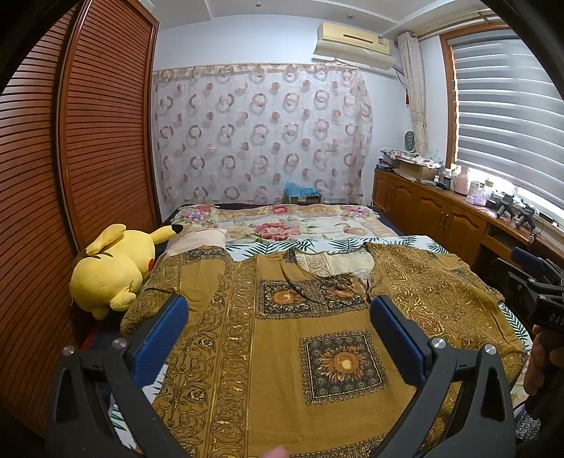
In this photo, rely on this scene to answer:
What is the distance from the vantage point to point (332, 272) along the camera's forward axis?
0.392 m

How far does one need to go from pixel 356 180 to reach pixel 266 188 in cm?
97.5

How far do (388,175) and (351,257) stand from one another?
75.50 inches

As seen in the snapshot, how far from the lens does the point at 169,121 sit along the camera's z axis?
1745 millimetres

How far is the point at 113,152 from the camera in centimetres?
72.1

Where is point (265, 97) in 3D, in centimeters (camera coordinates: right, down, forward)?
(-14.5, -132.6, 180.1)

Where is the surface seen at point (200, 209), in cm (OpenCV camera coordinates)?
(-54.6, -17.4, 140.8)

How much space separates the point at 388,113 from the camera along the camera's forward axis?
1958 millimetres

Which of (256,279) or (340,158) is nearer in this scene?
(256,279)

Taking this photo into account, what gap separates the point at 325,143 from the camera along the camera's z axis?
2044 millimetres

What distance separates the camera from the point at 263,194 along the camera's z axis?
2.190m

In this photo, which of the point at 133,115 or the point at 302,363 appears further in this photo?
the point at 133,115

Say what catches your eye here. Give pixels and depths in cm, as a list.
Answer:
- shirt (317, 338): 25.9 cm

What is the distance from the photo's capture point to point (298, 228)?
1.266 m

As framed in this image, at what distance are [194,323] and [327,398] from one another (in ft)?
0.626

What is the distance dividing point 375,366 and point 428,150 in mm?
2326

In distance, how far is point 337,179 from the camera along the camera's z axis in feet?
7.198

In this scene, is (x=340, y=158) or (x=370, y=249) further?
(x=340, y=158)
